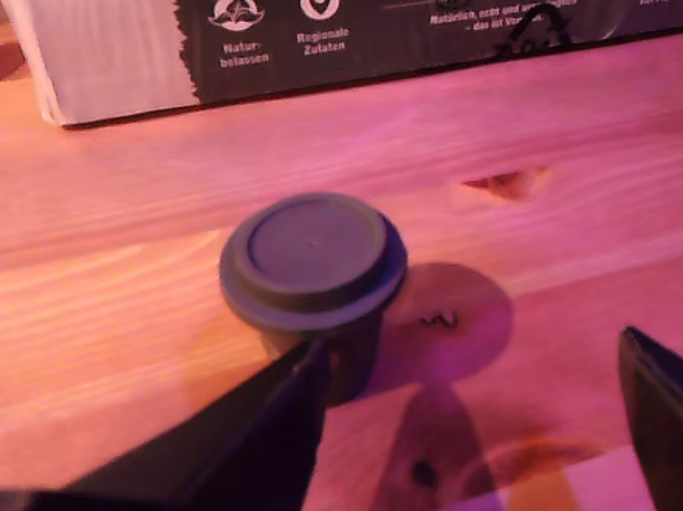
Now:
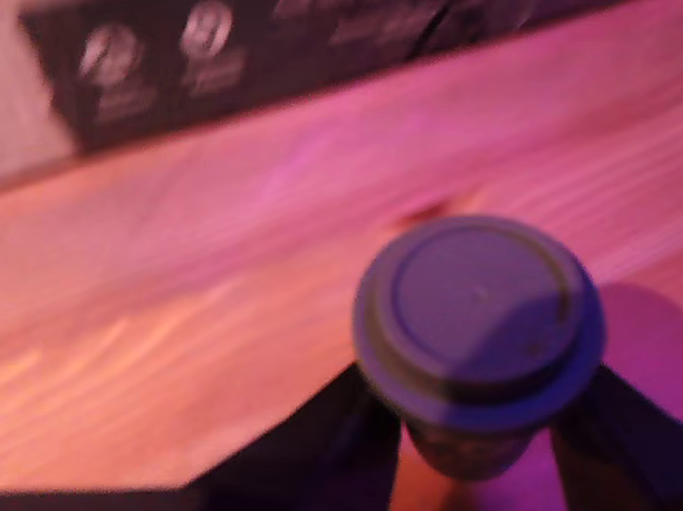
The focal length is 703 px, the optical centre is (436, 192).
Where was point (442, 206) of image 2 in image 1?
[516, 175]
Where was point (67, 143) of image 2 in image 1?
[190, 91]
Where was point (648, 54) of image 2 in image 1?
out of view
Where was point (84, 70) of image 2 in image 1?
[212, 23]
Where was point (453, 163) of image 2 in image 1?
[528, 144]
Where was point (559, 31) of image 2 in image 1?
[645, 49]
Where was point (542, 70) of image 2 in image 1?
[624, 78]
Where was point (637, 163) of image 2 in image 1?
out of view
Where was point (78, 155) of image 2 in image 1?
[197, 105]
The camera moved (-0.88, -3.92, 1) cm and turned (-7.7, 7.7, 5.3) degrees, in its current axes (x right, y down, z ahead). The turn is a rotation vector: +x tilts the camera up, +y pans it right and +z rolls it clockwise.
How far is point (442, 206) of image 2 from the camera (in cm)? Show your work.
Same point in image 1: (516, 175)
Lens distortion: small
Without the rotation = (516, 175) rotated by (7.7, -7.7, -5.3) degrees = (415, 77)
Shift in y = 77 - 206 = -129 px
Pixels from centre = 77 - 192 = -115 px
Depth = (focal length × move down - pixels from centre × move ahead) / shift = (703 × (-3.92) - (-115) × 1) / (-129) = (-2755.76 - (-115)) / (-129) = -2640.76 / (-129) = 20.5 cm
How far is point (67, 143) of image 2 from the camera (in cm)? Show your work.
Same point in image 1: (190, 91)
Lens distortion: small
Without the rotation = (190, 91) rotated by (7.7, -7.7, -5.3) degrees = (55, 13)
Shift in y = 13 - 143 = -130 px
Pixels from centre = 13 - 192 = -179 px
Depth = (focal length × move down - pixels from centre × move ahead) / shift = (703 × (-3.92) - (-179) × 1) / (-130) = (-2755.76 - (-179)) / (-130) = -2576.76 / (-130) = 19.8 cm
